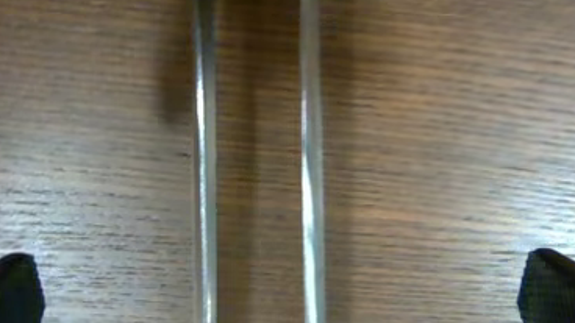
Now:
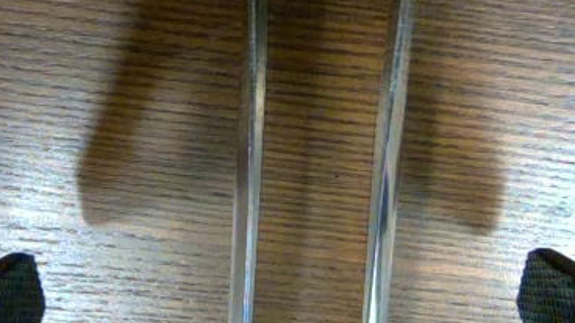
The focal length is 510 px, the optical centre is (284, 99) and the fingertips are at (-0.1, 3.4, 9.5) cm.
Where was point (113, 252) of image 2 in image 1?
[96, 210]
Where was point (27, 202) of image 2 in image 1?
[23, 168]
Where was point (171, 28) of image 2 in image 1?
[137, 16]
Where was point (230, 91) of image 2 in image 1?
[186, 67]
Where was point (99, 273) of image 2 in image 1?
[84, 231]
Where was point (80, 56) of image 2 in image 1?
[66, 42]
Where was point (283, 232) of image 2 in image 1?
[237, 186]
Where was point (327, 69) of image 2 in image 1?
[265, 45]
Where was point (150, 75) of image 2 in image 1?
[123, 55]
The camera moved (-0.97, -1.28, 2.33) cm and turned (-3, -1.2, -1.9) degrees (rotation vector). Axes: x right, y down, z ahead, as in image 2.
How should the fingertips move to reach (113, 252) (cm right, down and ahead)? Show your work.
Match in image 1: (96, 210)
Lens distortion: small
Corrected for the turn = (96, 210) rotated by (3, 1.2, 1.9) degrees = (107, 176)
Parallax in y = 176 − 252 = -76 px
Pixels from centre = 176 − 99 = 77 px
Depth = (focal length × move down − pixels from centre × move ahead) / parallax = (510 × (-1.28) − 77 × 2.33) / (-76) = (-652.8 − 179.41) / (-76) = -832.21 / (-76) = 11.0 cm
Right of the camera = (x − centre x) × depth / focal length = (113 − 284) × 11.0 / 510 = -3.7 cm
Down from the camera = (y − centre y) × depth / focal length = (252 − 99) × 11.0 / 510 = 3.3 cm
Offset = (right, down, depth) − fingertips = (-3.7, 3.3, 11.0) − (-0.1, 3.4, 9.5) = (-3.6, -0.1, 1.5) cm
Between the fingers? maybe
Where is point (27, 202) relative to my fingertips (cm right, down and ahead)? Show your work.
Match in image 1: (23, 168)
Lens distortion: small
Corrected for the turn = (23, 168) rotated by (3, 1.2, 1.9) degrees = (36, 132)
Parallax in y = 132 − 202 = -70 px
Pixels from centre = 132 − 99 = 33 px
Depth = (focal length × move down − pixels from centre × move ahead) / parallax = (510 × (-1.28) − 33 × 2.33) / (-70) = (-652.8 − 76.89) / (-70) = -729.69 / (-70) = 10.4 cm
Right of the camera = (x − centre x) × depth / focal length = (27 − 284) × 10.4 / 510 = -5.2 cm
Down from the camera = (y − centre y) × depth / focal length = (202 − 99) × 10.4 / 510 = 2.1 cm
Offset = (right, down, depth) − fingertips = (-5.2, 2.1, 10.4) − (-0.1, 3.4, 9.5) = (-5.1, -1.3, 0.9) cm
Between the fingers? no
